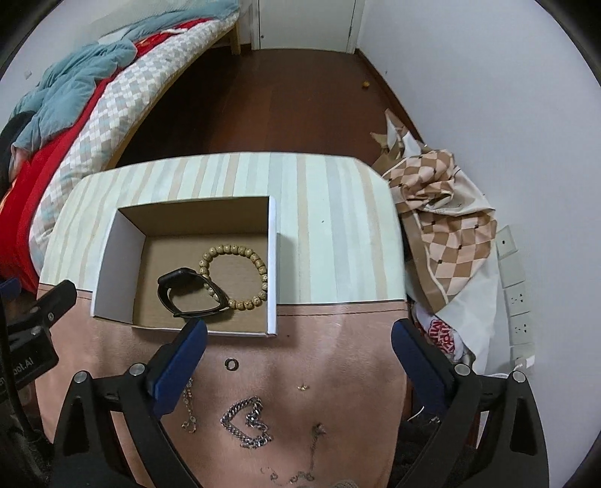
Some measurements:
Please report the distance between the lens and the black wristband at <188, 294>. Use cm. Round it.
Its depth is about 23 centimeters.
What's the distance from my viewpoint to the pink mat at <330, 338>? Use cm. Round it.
The camera is 23 centimeters from the pink mat at <330, 338>.
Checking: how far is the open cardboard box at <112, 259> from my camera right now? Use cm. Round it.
Estimated at 18 centimeters.
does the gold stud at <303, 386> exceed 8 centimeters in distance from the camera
Yes
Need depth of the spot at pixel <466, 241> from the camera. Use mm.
Maybe 523 millimeters.
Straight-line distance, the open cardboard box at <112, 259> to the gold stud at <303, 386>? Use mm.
I get 238 millimeters.
